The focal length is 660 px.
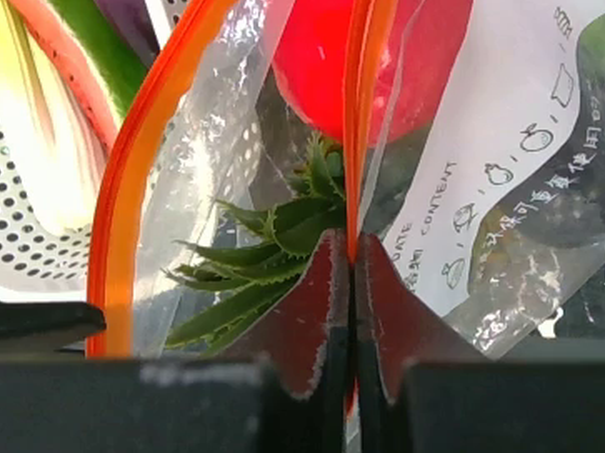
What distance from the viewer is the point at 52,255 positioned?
454 mm

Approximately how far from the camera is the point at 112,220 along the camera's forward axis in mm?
150

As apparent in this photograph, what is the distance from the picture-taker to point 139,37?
0.361m

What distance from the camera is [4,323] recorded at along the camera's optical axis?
142 millimetres

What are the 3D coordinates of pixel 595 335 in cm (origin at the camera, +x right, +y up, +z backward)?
(15.5, -5.8, -33.9)

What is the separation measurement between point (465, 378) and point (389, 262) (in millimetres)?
89

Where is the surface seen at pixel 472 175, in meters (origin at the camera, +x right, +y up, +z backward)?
(0.044, 0.013, -0.165)

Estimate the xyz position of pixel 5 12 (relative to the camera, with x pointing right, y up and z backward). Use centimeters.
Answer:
(-18.8, 13.6, -41.8)

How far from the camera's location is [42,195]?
442 millimetres

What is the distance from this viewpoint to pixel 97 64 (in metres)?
0.375

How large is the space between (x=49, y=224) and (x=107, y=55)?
0.131 metres

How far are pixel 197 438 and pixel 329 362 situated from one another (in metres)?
0.049

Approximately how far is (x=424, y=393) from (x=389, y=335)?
5.4cm

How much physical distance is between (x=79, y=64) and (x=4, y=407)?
0.384 meters

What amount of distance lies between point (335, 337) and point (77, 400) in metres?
0.057

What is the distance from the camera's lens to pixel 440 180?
159 mm

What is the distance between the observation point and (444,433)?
33 mm

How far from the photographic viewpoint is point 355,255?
5.12 inches
